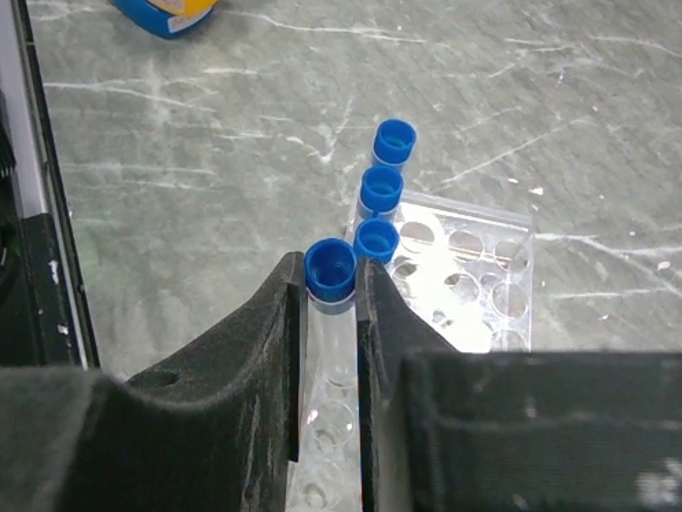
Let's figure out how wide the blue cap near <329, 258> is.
0.5 inches
